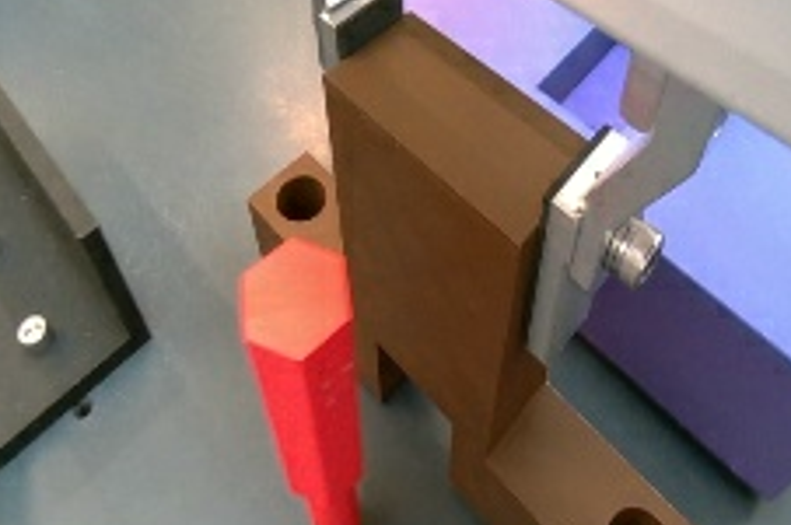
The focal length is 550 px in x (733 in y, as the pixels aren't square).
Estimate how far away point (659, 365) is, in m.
0.20
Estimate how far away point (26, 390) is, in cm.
19.8
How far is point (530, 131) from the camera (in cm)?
12.3
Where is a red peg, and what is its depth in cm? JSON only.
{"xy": [295, 309], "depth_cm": 10.3}
